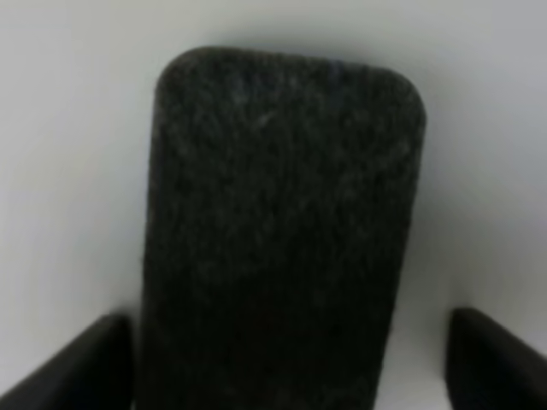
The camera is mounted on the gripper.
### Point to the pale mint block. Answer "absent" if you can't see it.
absent

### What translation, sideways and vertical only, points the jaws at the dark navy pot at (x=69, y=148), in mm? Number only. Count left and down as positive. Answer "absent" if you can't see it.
absent

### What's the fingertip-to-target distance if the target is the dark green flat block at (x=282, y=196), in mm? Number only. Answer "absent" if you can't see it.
36

